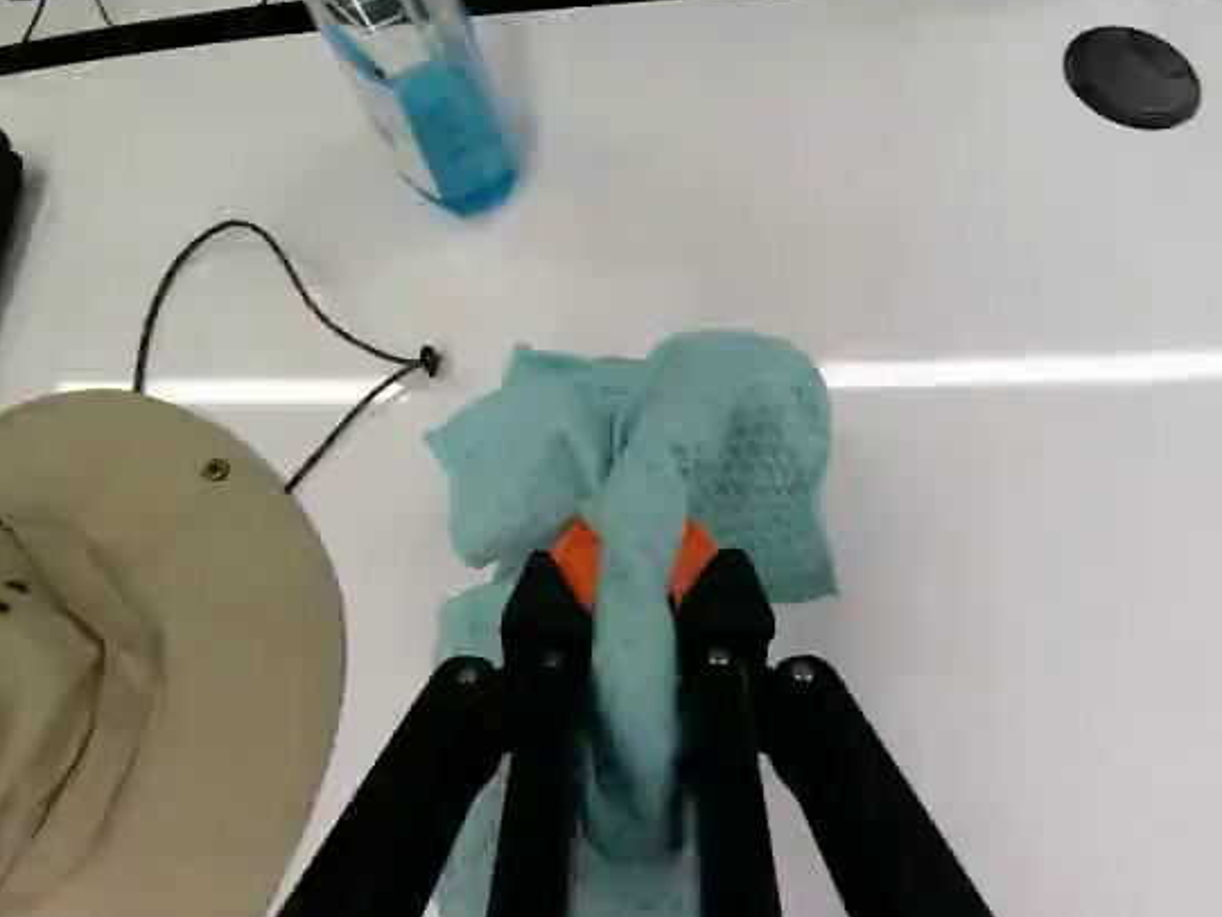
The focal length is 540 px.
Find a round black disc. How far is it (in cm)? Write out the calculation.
Location: (1130, 73)
Edge pixels: (1069, 46), (1196, 110)
Size in pixels = √((1196 - 1069)² + (110 - 46)²) = 142 px
Actual size ≈ 9.0 cm
Depth = focal length · actual size / size in pixels = 540 · 9.0 / 142 = 34.2 cm
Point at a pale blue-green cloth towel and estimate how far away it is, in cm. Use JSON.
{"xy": [708, 432], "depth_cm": 15.2}
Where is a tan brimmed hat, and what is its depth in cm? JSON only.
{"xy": [116, 624], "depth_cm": 24.0}
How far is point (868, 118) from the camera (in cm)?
34.4
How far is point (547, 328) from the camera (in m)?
0.307
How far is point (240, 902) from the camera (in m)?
0.219
